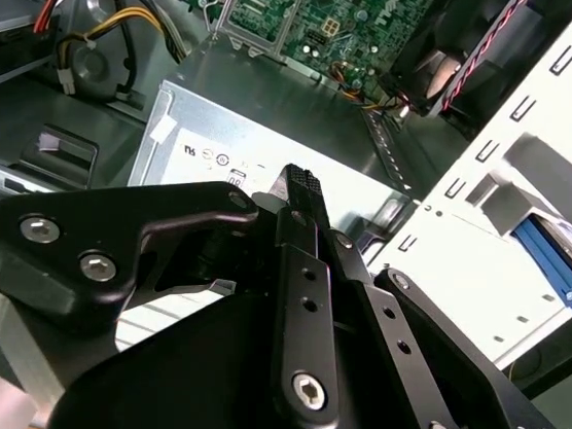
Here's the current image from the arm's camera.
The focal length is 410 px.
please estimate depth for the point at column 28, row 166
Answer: 21.3 cm
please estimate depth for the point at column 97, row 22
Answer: 31.3 cm
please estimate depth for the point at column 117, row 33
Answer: 31.6 cm
